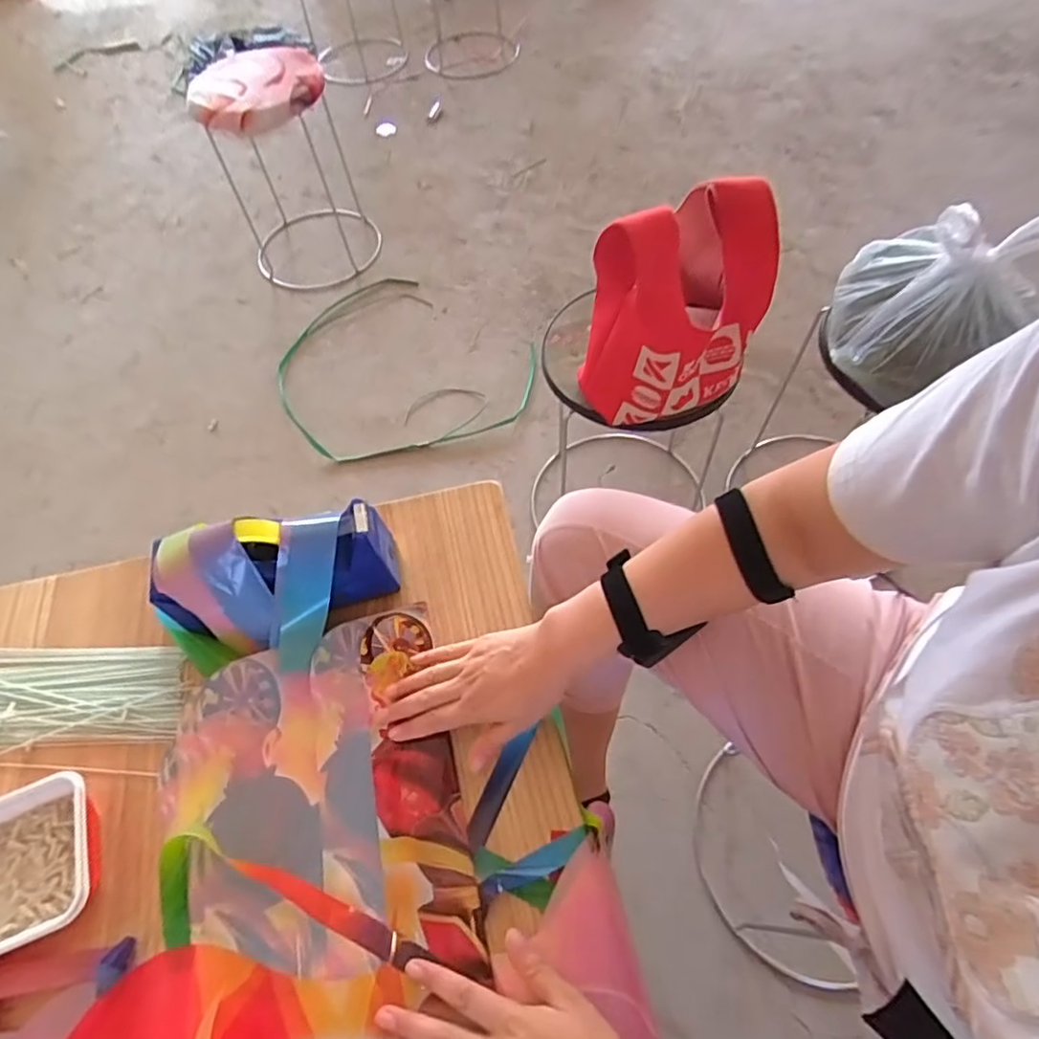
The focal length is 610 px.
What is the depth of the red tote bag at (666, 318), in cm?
71.5
